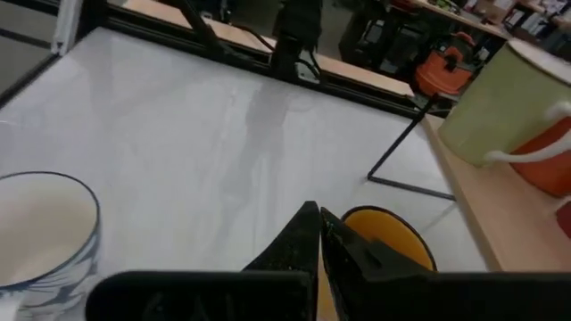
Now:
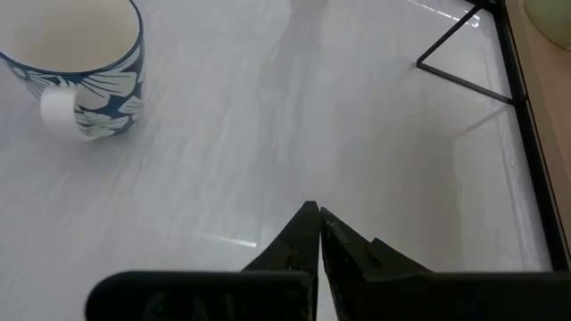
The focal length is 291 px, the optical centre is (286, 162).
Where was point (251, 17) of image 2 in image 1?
[210, 159]
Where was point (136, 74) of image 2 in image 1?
[91, 258]
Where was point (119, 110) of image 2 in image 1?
[71, 294]
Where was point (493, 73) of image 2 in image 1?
[437, 177]
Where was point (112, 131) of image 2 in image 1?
[62, 312]
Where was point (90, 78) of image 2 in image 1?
[38, 282]
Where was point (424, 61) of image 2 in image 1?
[374, 175]
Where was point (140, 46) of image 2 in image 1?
[96, 233]
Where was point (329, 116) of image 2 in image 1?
hidden
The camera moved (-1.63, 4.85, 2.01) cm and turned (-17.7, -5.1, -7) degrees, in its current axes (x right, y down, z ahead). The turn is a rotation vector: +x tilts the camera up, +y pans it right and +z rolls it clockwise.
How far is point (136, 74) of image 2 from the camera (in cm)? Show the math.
In image 1: (91, 258)
Lens distortion: small
Corrected for the turn = (91, 258) rotated by (17.7, 5.1, 7) degrees = (129, 142)
Shift in y = 142 - 74 = 68 px
Pixels from centre = 142 - 162 = -20 px
Depth = (focal length · move down - pixels from centre · move ahead) / shift = (291 · 4.85 - (-20) · 2.01) / 68 = (1411.35 - (-40.2)) / 68 = 1451.55 / 68 = 21.3 cm
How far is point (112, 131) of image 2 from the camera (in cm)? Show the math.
In image 1: (62, 312)
Lens distortion: small
Corrected for the turn = (62, 312) rotated by (17.7, 5.1, 7) degrees = (108, 184)
Shift in y = 184 - 131 = 53 px
Pixels from centre = 184 - 162 = 22 px
Depth = (focal length · move down - pixels from centre · move ahead) / shift = (291 · 4.85 - 22 · 2.01) / 53 = (1411.35 - 44.22) / 53 = 1367.13 / 53 = 25.8 cm
